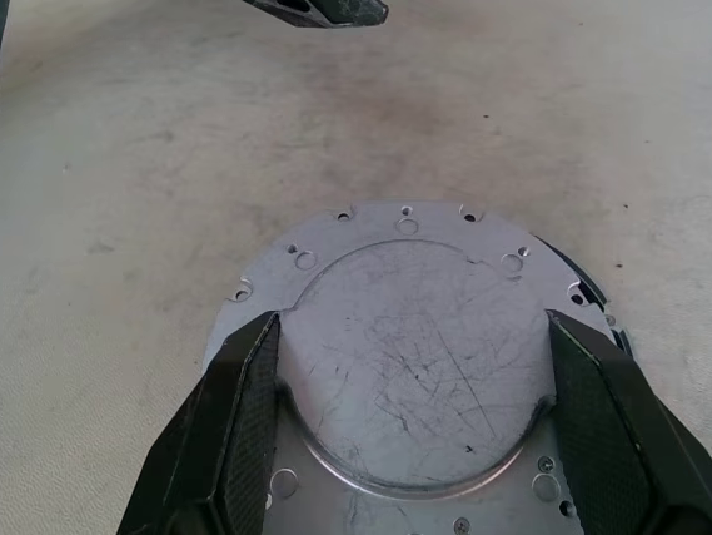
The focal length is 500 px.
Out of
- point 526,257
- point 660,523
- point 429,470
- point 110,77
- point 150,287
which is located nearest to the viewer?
point 660,523

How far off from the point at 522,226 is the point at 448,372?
0.205ft

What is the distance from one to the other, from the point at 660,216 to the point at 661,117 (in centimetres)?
4.7

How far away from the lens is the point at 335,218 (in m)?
0.121

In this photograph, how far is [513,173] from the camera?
0.158 metres

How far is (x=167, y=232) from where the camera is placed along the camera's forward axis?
0.154m

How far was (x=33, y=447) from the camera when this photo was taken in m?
0.120

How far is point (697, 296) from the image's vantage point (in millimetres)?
125

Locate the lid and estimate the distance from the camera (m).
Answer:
(413,355), 0.098 m

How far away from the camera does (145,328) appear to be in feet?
0.439

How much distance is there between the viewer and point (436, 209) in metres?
0.120

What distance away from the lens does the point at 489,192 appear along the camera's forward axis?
153mm

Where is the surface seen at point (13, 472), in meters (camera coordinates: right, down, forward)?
(-0.081, 0.049, 0.117)

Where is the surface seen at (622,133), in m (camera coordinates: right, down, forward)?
(0.090, -0.045, 0.165)

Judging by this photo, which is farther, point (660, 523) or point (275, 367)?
point (275, 367)

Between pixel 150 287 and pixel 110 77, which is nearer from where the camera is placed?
pixel 150 287

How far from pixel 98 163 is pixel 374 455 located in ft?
0.487

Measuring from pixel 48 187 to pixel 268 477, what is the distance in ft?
0.471
